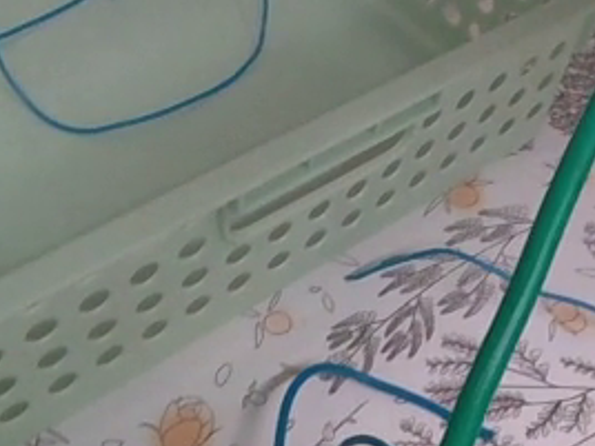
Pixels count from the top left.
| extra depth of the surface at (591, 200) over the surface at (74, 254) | 12.2 cm |
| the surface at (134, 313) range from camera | 24.6 cm |
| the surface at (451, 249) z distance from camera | 30.9 cm |
